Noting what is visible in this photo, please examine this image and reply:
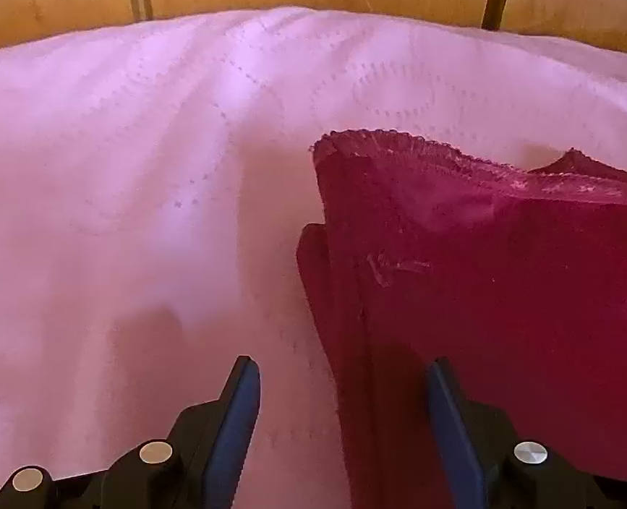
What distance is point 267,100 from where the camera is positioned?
28.0cm

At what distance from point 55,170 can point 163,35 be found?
17.2 cm

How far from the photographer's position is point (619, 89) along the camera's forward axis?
1.051 ft

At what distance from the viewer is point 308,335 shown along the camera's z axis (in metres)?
0.18

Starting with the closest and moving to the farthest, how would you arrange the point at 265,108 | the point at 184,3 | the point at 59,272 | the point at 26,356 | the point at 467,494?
the point at 467,494 < the point at 26,356 < the point at 59,272 < the point at 265,108 < the point at 184,3

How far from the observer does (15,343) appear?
0.566 feet

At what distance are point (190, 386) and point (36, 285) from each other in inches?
4.04

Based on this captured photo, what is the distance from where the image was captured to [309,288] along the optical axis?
17.9 cm

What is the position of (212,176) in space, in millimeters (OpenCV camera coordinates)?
(-55, -42, 237)

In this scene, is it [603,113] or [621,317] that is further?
[603,113]

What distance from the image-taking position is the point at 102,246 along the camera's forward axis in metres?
0.21

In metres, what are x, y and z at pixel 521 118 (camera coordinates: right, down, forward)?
(0.143, -0.096, 0.278)

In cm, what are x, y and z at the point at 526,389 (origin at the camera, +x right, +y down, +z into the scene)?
(7.0, 4.5, 13.2)

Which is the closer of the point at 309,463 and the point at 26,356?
the point at 309,463

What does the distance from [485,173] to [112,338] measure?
17.5 cm

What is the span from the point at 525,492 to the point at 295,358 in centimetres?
11.2

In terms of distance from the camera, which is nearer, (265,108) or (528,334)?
(528,334)

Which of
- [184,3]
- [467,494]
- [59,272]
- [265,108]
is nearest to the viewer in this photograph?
[467,494]

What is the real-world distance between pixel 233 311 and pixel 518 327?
113mm

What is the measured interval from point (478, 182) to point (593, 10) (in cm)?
42.1

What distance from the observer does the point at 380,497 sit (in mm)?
109

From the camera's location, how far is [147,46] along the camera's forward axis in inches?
13.18

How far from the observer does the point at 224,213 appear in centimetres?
21.9
